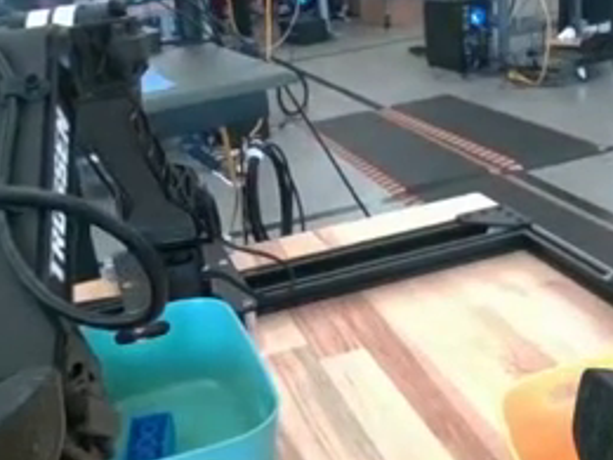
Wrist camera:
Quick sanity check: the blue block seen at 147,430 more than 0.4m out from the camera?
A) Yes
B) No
A
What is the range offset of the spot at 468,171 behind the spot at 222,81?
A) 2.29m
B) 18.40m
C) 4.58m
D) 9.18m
A
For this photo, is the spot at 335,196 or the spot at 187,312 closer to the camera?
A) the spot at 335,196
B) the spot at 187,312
B
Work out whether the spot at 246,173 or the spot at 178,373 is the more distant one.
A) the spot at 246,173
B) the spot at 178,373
A
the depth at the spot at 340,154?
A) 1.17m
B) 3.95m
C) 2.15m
B
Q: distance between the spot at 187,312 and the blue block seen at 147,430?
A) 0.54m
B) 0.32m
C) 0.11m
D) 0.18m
C
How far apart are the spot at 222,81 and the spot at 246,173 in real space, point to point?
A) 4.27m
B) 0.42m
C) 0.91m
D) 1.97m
B
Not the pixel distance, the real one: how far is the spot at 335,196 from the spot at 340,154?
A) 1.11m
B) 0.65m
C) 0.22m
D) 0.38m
B
